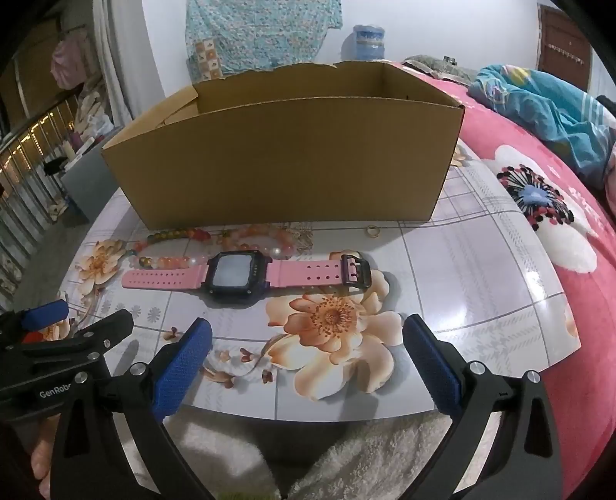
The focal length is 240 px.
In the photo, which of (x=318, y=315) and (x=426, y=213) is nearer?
(x=318, y=315)

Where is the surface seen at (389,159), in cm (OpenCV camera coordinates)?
(6.1, -6.9, 15.5)

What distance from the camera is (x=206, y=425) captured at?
0.121 meters

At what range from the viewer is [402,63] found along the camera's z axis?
0.640 meters

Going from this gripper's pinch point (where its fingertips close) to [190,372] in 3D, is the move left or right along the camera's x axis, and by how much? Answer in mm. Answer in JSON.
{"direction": "left", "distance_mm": 49}

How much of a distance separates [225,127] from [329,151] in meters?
0.075

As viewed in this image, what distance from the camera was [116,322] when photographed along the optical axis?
114 mm

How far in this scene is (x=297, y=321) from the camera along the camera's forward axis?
15.7cm

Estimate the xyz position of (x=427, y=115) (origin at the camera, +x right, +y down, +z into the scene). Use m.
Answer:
(0.080, -0.091, 0.121)

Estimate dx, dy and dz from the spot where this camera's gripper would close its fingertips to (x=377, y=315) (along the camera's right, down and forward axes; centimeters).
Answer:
(4.8, 0.6, 2.5)

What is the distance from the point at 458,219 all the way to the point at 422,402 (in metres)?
0.166

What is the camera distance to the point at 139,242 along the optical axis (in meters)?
0.221

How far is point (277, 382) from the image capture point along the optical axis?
0.132 meters

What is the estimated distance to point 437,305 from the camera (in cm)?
15.1

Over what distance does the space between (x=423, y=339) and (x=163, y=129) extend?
0.674ft

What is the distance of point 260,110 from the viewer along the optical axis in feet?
0.421

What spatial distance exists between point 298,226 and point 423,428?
18.9 cm

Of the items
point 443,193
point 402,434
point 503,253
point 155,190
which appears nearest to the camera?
point 402,434

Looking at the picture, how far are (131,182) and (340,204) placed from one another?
200mm

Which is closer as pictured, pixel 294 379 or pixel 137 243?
pixel 294 379

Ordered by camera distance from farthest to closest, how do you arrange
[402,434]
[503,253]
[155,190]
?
[155,190] → [503,253] → [402,434]

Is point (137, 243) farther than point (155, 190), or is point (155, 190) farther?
point (137, 243)

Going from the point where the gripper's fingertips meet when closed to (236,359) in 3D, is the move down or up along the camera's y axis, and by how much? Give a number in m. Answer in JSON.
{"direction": "down", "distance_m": 0.033}

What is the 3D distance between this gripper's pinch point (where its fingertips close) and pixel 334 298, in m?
0.041

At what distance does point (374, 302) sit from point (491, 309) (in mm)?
98

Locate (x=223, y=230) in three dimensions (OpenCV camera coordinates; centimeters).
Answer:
(-7.8, -2.3, 21.6)

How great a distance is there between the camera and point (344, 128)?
0.450ft
